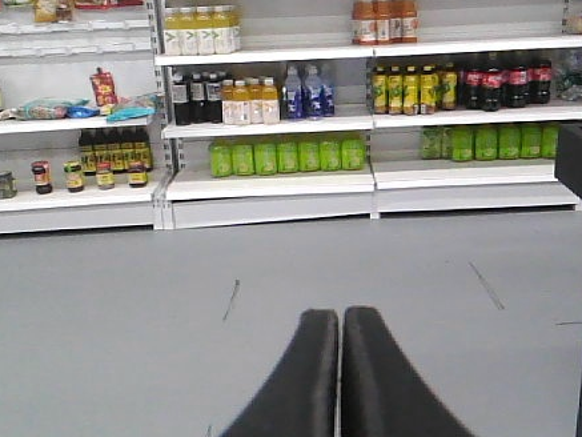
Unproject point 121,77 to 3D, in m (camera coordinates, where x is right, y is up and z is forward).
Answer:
(-0.750, 0.627, 2.978)

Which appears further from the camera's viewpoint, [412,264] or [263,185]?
[263,185]

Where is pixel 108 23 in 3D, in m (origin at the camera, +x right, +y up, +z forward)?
(-0.780, 0.839, 2.869)

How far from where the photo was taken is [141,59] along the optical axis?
2.940 m

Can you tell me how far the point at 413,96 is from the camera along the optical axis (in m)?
2.689

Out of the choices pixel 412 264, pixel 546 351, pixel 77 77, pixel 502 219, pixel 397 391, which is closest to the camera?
pixel 397 391

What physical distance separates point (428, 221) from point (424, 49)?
70.6 cm

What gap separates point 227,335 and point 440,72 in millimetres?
1418

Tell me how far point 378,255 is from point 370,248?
67 mm

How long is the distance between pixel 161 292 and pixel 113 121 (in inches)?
30.93

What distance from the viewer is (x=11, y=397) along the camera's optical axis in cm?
175.7

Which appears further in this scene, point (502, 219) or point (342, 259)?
point (502, 219)

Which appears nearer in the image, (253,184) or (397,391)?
(397,391)

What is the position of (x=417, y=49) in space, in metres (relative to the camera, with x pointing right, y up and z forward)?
(0.510, 0.683, 2.619)

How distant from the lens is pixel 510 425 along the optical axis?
5.204 feet

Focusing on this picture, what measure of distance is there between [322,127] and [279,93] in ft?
0.832

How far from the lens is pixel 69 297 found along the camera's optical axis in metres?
2.266

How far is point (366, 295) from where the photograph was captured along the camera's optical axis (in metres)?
2.201

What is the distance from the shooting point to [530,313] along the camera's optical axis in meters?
2.042

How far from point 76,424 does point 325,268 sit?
1.029 m

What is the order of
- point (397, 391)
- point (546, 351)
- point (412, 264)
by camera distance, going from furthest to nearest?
point (412, 264), point (546, 351), point (397, 391)

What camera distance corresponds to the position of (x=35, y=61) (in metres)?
2.944

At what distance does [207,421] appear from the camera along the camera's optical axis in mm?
1682
